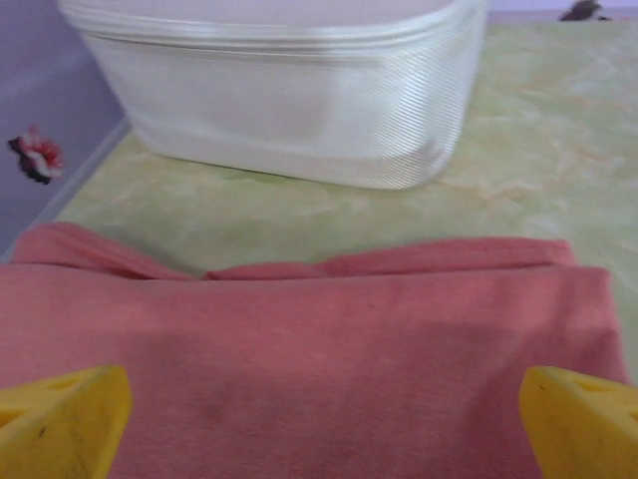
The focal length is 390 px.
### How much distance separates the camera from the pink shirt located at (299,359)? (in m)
0.129 m

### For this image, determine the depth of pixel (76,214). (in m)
0.238 m

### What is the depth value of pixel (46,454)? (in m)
0.068 m

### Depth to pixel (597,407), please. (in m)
0.070 m

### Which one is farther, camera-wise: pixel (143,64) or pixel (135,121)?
Pixel (135,121)

